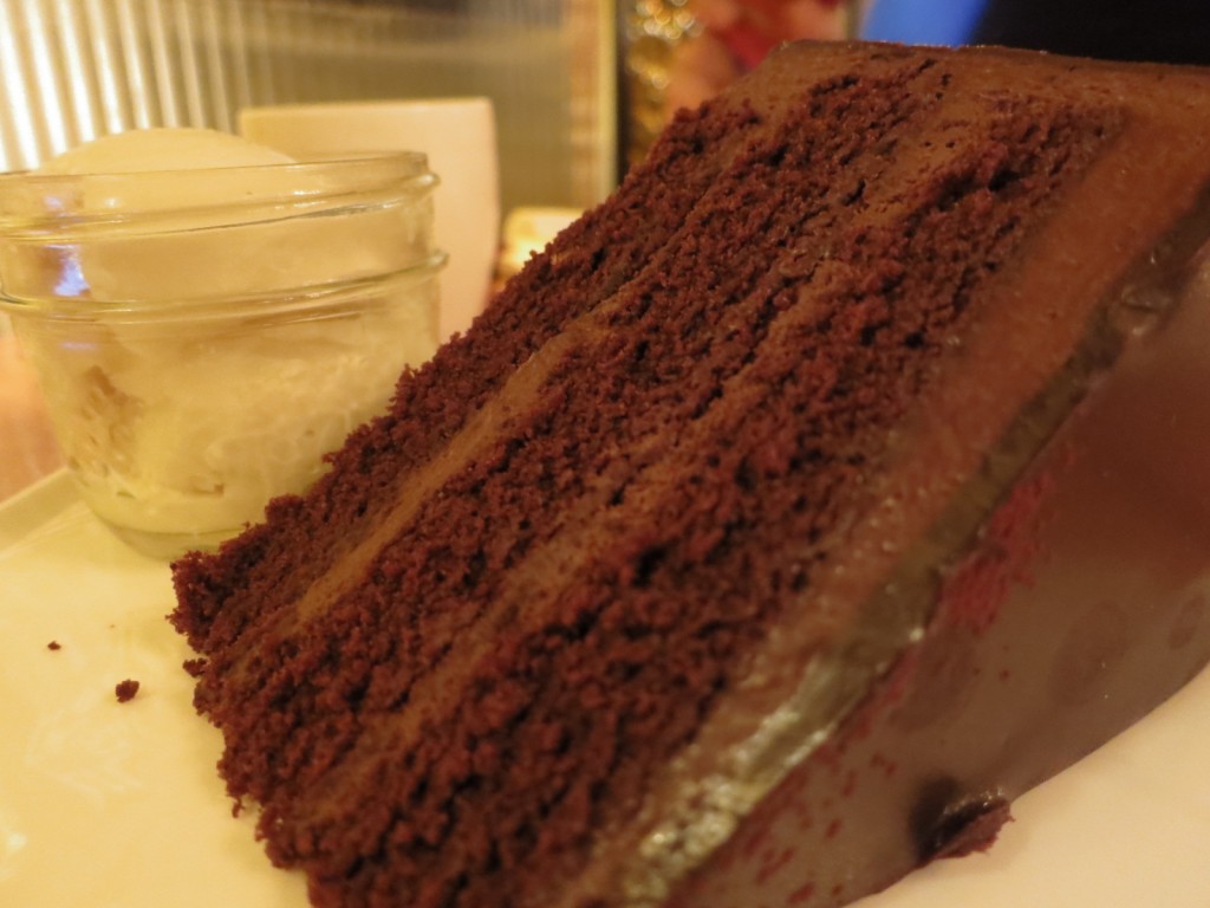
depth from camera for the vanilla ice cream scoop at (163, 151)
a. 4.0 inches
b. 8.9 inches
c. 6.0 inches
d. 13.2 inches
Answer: b
